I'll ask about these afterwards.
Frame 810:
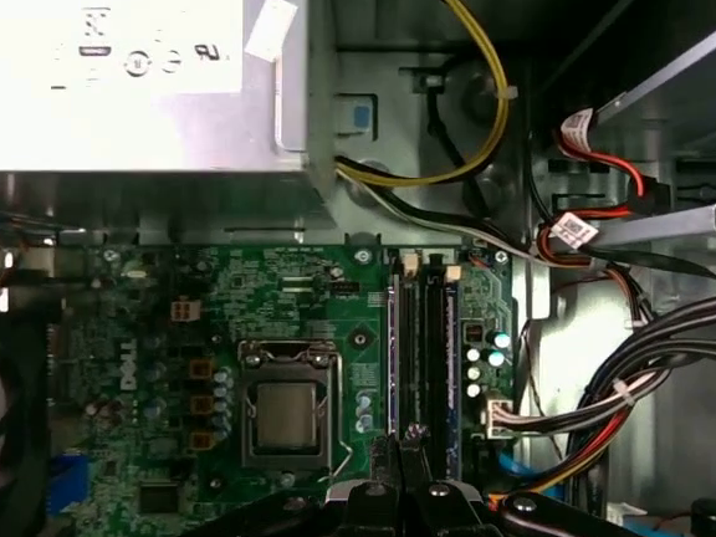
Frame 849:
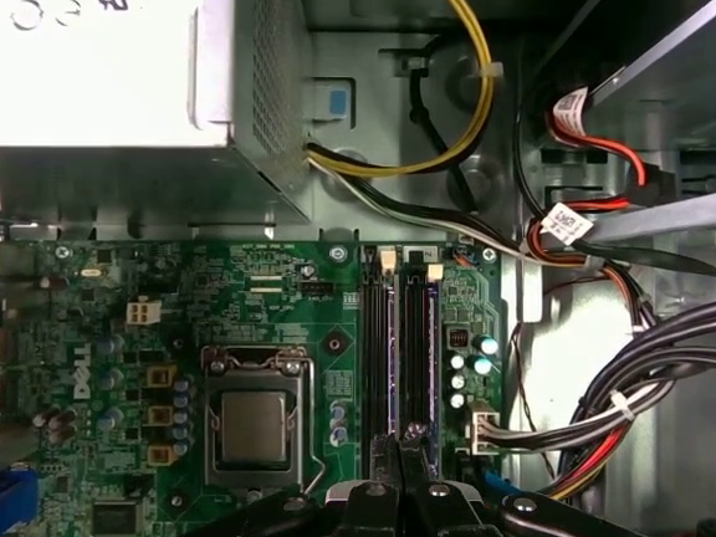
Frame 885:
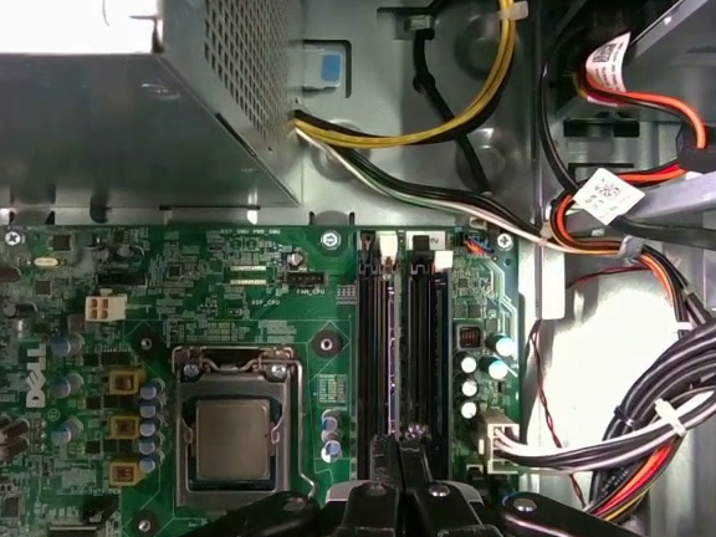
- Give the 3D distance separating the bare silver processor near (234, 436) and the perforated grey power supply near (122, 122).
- 14.2 centimeters
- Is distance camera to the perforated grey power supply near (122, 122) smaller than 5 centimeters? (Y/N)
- N
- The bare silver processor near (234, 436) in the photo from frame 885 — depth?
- 20.0 centimeters
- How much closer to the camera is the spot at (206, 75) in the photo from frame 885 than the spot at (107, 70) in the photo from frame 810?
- 3.3 centimeters
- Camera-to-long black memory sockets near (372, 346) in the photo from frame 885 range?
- 20.2 centimeters
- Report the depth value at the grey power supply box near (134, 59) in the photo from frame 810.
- 11.9 centimeters
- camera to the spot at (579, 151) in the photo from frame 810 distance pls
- 20.2 centimeters
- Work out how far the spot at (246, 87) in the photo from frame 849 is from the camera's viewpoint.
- 10.8 centimeters
